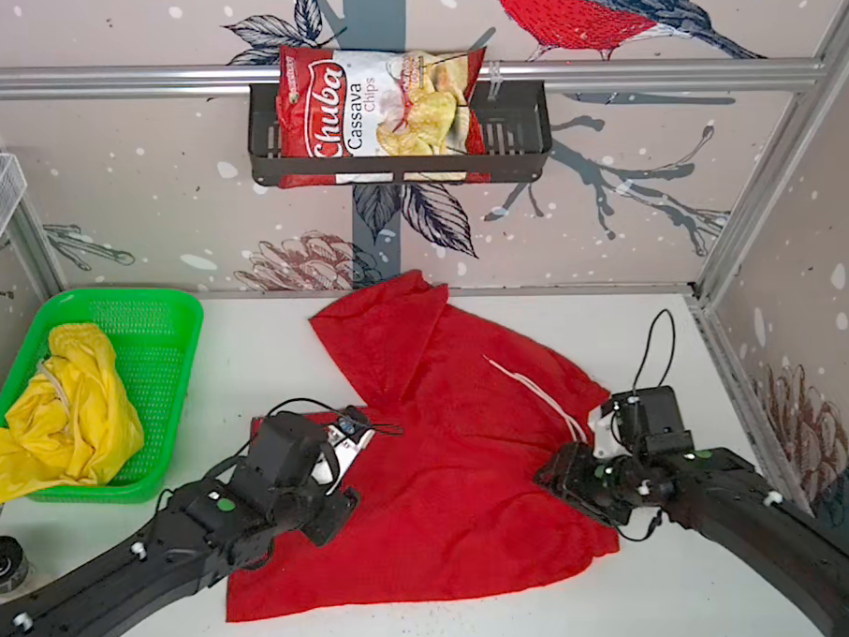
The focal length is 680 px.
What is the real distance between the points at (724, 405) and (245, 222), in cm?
83.8
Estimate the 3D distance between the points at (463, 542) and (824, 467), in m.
0.54
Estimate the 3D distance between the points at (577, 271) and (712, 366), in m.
0.28
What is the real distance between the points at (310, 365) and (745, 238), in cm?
77.1
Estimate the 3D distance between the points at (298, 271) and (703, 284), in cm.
74.4
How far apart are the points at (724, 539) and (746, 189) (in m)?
0.74
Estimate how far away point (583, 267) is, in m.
1.24
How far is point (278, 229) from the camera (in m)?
1.18
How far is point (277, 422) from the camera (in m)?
0.65
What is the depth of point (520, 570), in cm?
87.6
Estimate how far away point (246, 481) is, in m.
0.64
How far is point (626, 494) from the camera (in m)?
0.74
